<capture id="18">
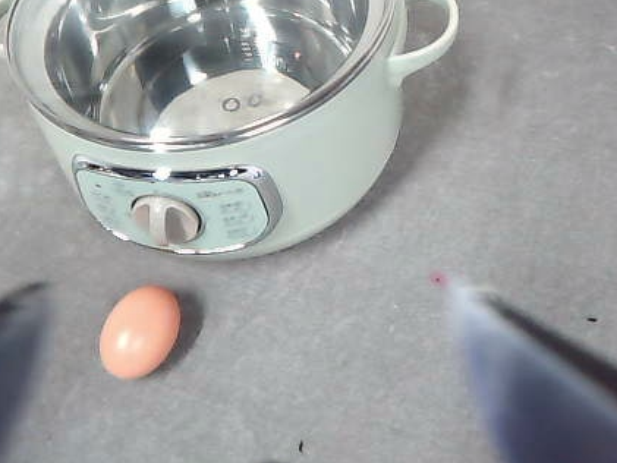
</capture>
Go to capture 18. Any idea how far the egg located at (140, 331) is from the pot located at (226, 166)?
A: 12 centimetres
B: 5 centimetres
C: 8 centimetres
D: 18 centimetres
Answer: A: 12 centimetres
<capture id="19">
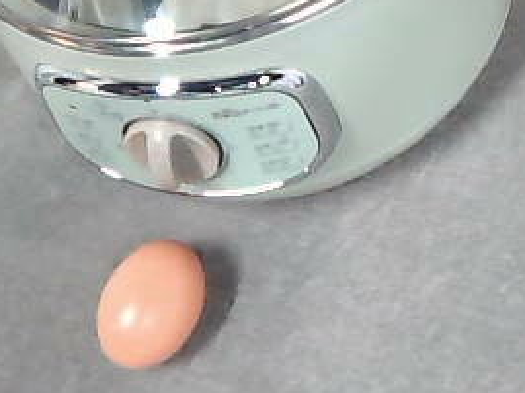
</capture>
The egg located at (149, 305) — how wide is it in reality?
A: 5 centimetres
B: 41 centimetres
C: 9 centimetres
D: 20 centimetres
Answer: A: 5 centimetres
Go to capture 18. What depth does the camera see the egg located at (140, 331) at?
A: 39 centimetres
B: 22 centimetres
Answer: A: 39 centimetres
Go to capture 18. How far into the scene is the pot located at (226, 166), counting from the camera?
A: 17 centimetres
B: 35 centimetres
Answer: B: 35 centimetres
